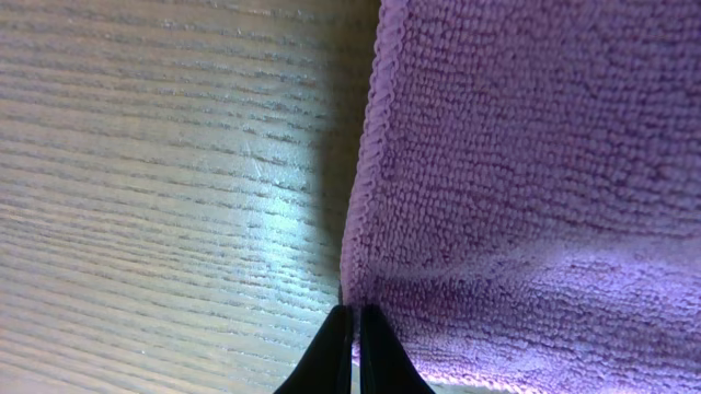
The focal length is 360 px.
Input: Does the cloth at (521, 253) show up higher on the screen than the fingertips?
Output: Yes.
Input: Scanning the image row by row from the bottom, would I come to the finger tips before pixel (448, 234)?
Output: Yes.
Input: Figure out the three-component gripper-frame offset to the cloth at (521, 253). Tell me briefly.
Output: Roughly 37 millimetres right, 28 millimetres up and 8 millimetres back.
